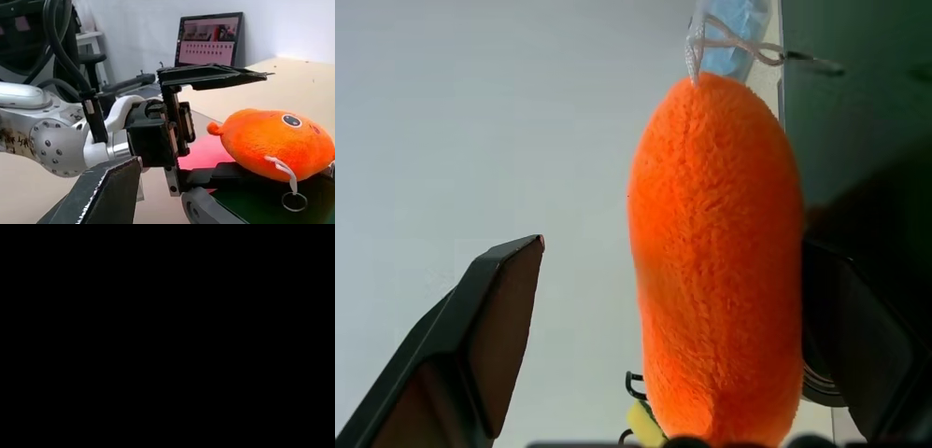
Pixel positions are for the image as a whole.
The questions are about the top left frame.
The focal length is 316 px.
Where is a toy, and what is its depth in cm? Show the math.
Pixel: (280, 143)
Endpoints: (251, 171), (301, 116)
Size in the image = sqrt((301 - 251)**2 + (171 - 116)**2) = 74 px
Actual size ~ 6.0 cm
Depth = focal length * actual size / size in the image = 316 * 6.0 / 74 = 25.6 cm
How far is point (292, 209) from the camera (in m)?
0.24
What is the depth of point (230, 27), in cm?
91.8
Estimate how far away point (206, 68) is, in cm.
24.6
